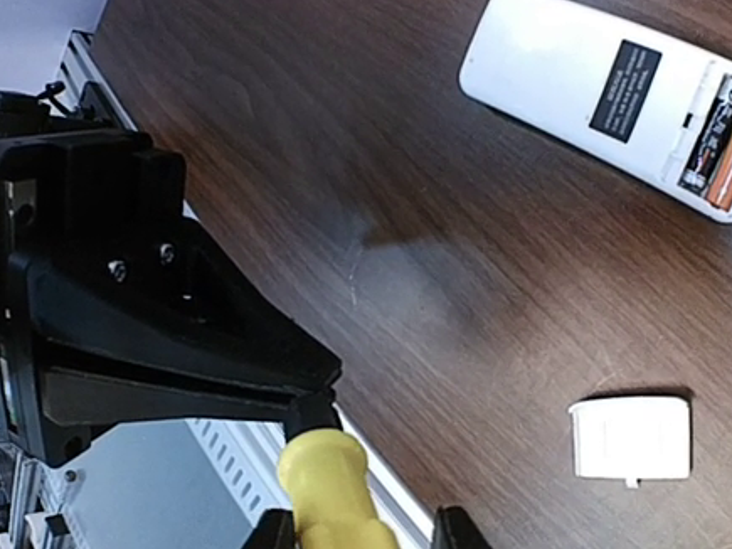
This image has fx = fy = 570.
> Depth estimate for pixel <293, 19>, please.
About 0.325 meters.
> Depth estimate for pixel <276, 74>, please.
About 0.334 meters.
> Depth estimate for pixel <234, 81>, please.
About 0.363 meters.
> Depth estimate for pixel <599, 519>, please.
About 0.216 meters.
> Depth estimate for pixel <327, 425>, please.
About 0.122 meters.
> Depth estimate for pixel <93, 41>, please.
About 0.527 meters.
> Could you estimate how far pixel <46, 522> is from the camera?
About 0.607 meters.
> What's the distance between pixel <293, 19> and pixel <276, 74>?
About 0.037 meters.
